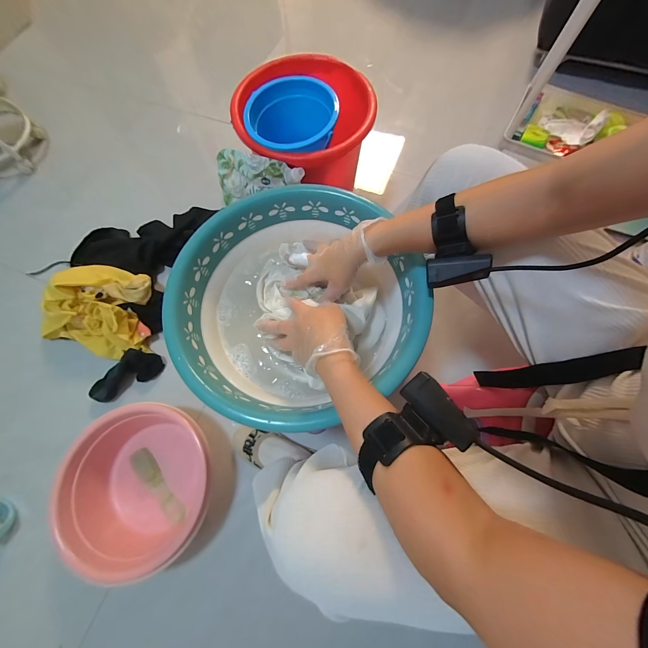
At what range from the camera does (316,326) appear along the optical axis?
33.3 centimetres

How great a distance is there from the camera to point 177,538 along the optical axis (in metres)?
0.564

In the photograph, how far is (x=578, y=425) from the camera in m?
0.330

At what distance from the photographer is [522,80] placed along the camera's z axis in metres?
1.038

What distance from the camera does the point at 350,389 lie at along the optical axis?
26.8 cm

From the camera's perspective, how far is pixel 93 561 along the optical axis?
493 millimetres

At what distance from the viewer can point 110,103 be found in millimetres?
1069

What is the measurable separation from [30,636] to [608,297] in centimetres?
133.9

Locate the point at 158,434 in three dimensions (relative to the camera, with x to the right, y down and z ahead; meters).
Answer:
(-0.404, 0.270, 0.672)

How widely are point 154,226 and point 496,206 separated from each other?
0.934m

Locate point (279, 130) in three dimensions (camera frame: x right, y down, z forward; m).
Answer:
(-0.112, -0.488, 0.694)

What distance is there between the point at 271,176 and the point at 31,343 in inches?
33.54

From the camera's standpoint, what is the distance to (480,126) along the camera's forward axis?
1.136 meters

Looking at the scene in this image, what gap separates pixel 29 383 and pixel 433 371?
112.6 centimetres

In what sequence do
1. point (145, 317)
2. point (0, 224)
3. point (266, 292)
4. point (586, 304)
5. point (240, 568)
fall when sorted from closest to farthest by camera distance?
point (586, 304)
point (266, 292)
point (145, 317)
point (240, 568)
point (0, 224)

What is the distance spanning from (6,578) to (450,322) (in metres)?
1.310

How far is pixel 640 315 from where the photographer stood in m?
0.313

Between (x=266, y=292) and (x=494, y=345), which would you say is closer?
(x=266, y=292)

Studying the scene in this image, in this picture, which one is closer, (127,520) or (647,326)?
(647,326)

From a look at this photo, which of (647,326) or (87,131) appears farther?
(87,131)

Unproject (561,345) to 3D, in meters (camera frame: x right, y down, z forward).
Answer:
(0.316, 0.029, 0.366)

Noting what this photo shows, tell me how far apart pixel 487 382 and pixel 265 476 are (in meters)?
0.429

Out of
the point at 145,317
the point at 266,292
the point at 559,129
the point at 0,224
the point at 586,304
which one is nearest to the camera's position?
the point at 586,304
